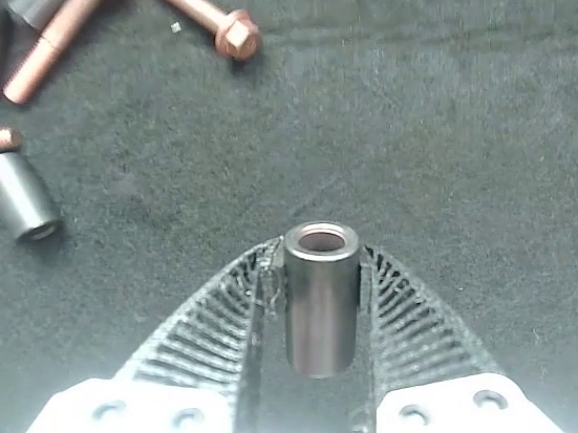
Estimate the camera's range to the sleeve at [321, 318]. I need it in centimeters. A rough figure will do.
The sleeve at [321, 318] sits about 12 cm away.

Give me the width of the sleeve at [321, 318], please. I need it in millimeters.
About 19 mm.

